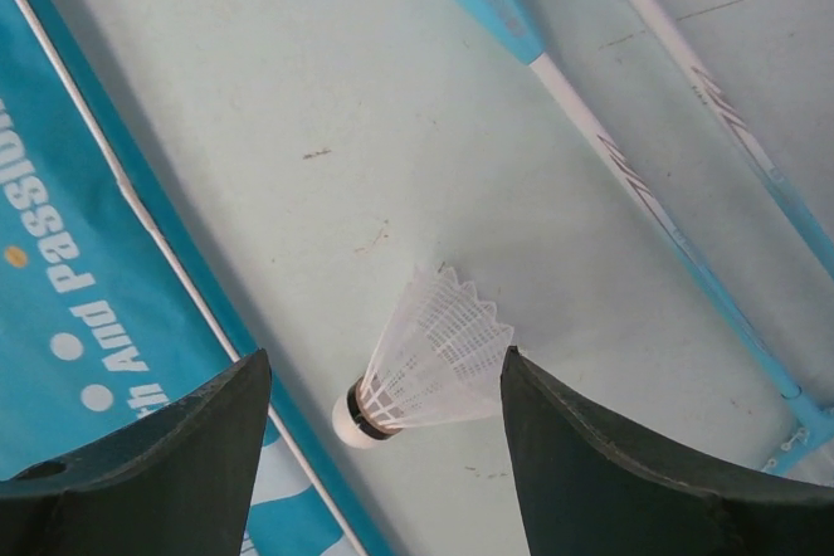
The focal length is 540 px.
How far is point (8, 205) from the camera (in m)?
0.19
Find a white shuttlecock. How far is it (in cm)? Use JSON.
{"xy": [427, 384], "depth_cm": 22.7}
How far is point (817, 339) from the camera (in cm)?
23.2
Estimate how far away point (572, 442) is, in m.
0.09
